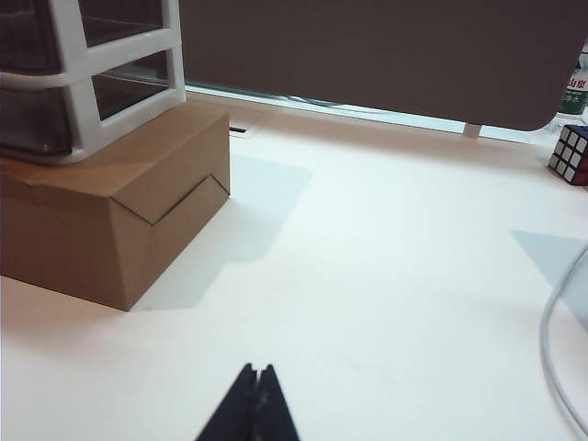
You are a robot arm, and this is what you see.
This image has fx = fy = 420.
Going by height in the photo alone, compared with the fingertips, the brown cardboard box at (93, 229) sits higher.
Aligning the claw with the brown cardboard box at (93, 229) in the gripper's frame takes 12 cm to the left and 5 cm down.
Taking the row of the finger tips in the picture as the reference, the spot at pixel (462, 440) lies below it.
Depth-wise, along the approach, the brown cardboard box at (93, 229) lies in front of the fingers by 14 cm.
